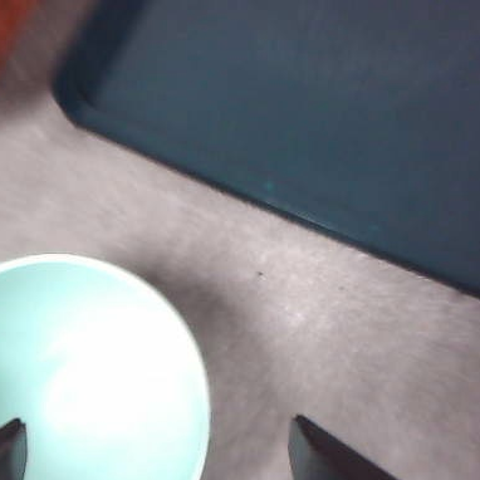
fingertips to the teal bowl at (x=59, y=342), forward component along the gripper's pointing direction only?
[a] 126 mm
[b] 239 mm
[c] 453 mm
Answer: [a]
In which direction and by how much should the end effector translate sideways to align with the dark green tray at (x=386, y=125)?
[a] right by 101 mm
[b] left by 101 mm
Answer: [a]
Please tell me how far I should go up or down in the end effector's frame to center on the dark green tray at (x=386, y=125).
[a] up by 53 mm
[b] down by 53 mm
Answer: [a]
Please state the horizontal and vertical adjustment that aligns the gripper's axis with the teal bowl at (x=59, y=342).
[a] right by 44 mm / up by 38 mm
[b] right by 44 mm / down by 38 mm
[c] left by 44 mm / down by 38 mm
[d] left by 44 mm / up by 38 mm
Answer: [c]
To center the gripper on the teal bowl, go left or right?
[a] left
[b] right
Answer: [a]
